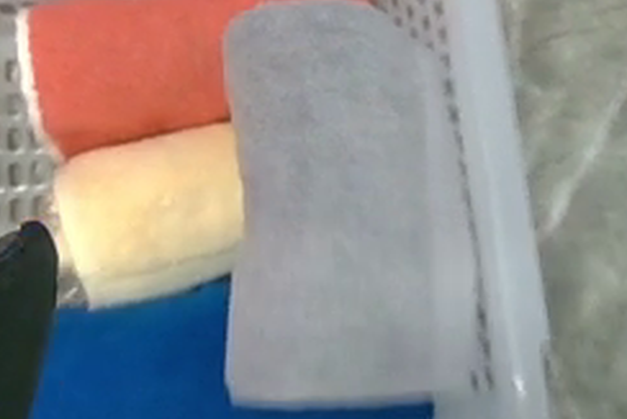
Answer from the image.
Is the breadth of the plain grey terry towel near (355, 273) smaller than 3 cm?
[A] No [B] Yes

A

Whats the length of the plain grey terry towel near (355, 273)
[A] 28.3 cm [B] 13.4 cm

B

What's the range from the camera to the plain grey terry towel near (355, 273)?
[A] 10.0 cm [B] 33.4 cm [C] 5.5 cm [D] 18.3 cm

B

